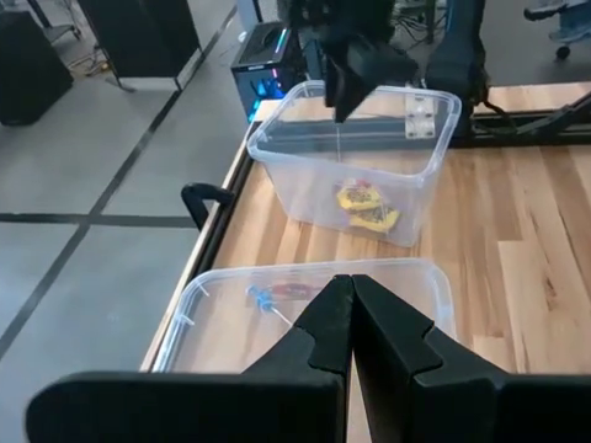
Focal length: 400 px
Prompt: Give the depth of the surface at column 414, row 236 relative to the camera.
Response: ~21.1 inches

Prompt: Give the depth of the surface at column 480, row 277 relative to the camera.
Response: ~19.7 inches

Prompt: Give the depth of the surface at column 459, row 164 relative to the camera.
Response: ~25.4 inches

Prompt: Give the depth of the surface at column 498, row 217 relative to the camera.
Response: ~21.9 inches

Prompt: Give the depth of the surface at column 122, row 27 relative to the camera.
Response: ~108.1 inches

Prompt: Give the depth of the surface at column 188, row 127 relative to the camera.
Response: ~99.1 inches

